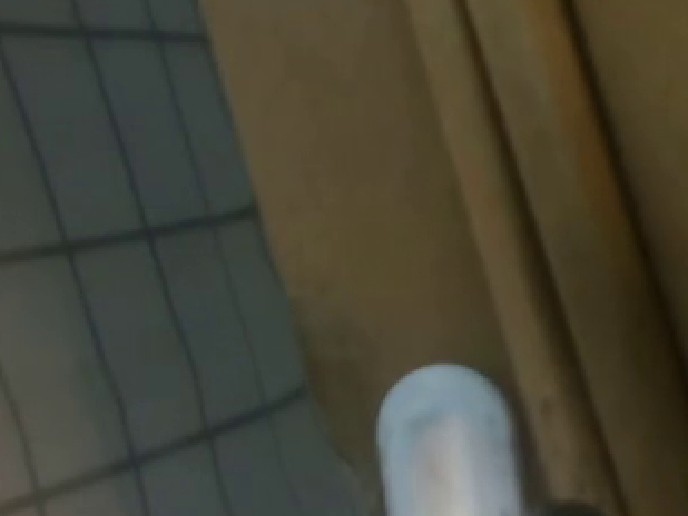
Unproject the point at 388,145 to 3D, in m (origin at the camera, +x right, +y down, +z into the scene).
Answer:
(0.005, -0.012, 0.150)

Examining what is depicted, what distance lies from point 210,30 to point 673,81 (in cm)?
5.5

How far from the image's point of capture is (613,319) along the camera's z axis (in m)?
0.14

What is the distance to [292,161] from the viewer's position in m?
0.16

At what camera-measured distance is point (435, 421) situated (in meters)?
0.15

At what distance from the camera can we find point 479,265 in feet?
0.48

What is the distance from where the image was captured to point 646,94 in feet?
0.45

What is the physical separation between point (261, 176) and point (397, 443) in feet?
0.12

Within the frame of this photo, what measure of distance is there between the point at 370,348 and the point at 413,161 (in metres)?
0.02

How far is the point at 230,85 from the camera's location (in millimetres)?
161

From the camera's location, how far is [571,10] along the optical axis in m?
0.14

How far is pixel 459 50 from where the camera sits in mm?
142

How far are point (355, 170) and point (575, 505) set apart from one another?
5.2 centimetres

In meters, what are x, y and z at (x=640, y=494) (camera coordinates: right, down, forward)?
(0.030, 0.024, 0.138)

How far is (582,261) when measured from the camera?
139 mm

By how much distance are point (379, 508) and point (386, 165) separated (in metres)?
0.04

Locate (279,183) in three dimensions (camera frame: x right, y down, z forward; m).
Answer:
(-0.008, -0.009, 0.158)

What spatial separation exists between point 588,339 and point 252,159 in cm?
4.6
